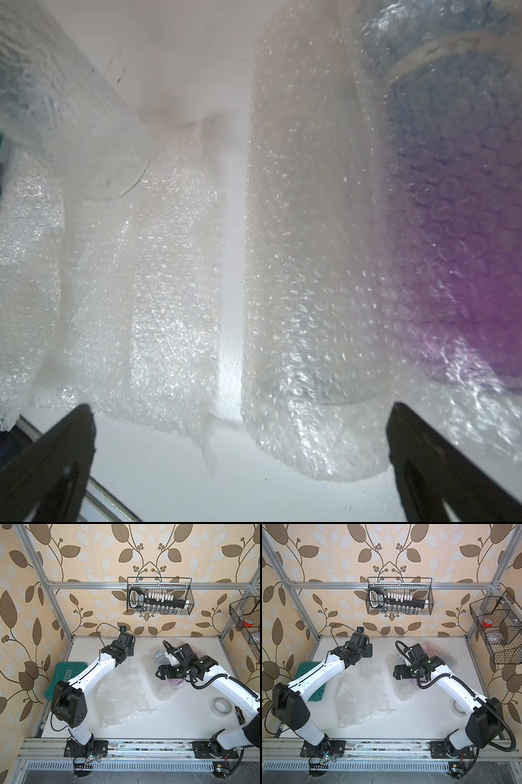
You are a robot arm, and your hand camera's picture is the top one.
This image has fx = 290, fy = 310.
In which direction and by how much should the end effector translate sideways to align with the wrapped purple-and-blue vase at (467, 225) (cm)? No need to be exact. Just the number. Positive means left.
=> -12
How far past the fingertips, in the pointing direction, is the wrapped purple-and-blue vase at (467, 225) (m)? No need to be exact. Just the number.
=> 0.08
